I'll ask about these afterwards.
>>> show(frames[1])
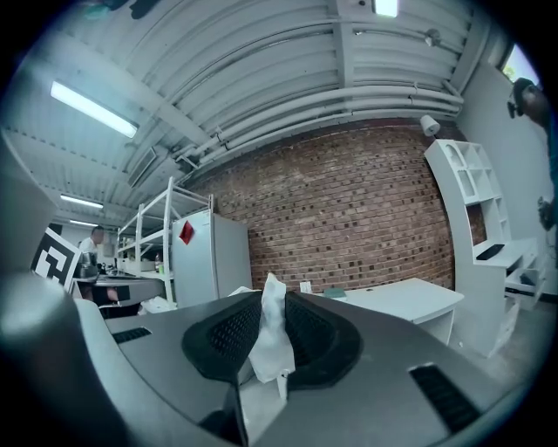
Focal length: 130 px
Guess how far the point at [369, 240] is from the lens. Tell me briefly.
1028 millimetres from the camera.
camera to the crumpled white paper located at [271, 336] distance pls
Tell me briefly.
Looks like 92 millimetres.
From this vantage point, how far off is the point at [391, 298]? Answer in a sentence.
The camera is 637 millimetres from the point at [391, 298].
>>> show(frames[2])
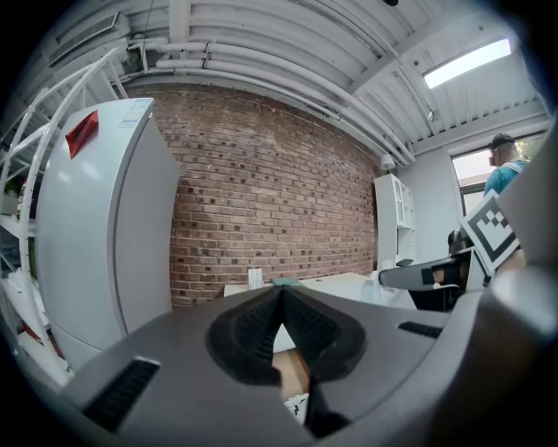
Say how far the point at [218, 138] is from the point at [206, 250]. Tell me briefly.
approx 831 millimetres
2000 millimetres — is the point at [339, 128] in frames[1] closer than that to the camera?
yes
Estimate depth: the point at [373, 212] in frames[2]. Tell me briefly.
Somewhere near 1551 millimetres.
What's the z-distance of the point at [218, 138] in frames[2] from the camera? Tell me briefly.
About 856 millimetres from the camera.
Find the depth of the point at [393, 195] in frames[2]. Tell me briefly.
1287 millimetres, roughly.
